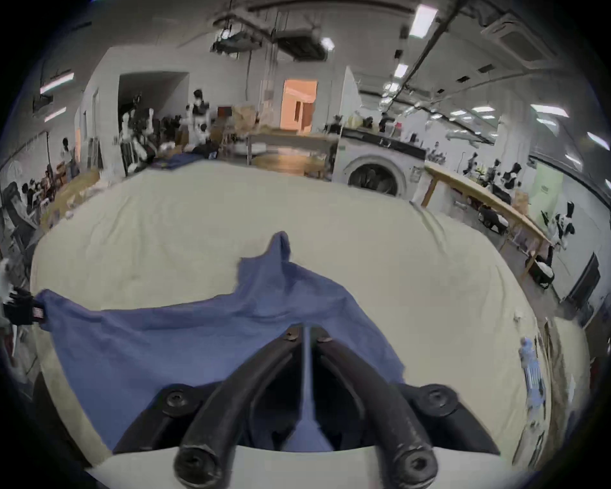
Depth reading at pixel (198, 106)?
Approx. 2.42 metres.
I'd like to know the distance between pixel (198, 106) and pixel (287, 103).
Approx. 3.61 metres.
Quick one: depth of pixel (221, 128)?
Approx. 3.55 metres.
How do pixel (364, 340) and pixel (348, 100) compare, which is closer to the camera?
Pixel (364, 340).
